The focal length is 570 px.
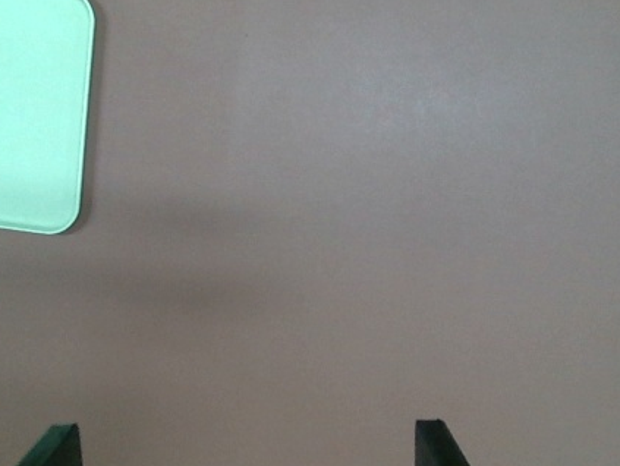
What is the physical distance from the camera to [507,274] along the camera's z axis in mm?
645

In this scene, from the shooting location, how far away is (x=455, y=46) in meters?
0.603

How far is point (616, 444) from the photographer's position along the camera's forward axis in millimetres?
681

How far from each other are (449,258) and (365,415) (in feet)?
0.680

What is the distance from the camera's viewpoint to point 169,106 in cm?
60.7

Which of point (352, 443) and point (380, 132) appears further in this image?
point (352, 443)

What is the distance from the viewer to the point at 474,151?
2.040ft

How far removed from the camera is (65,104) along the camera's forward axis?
60.2cm

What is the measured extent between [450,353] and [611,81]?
1.130ft

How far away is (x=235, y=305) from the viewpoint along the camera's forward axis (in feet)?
2.114

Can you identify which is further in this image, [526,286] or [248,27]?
[526,286]

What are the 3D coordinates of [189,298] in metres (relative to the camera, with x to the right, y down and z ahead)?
(-0.137, 0.074, 0.642)

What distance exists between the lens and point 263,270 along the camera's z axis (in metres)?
0.638

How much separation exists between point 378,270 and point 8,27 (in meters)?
0.482

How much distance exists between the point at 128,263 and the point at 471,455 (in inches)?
18.07

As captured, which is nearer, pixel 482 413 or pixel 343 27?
pixel 343 27

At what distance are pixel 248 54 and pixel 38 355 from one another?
1.378 ft

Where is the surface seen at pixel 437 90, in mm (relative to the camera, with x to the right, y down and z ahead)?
(136, -153, 610)

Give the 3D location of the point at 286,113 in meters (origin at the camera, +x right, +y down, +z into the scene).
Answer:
(-0.026, -0.129, 0.611)

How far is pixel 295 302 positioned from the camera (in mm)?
645

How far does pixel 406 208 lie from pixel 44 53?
16.82 inches
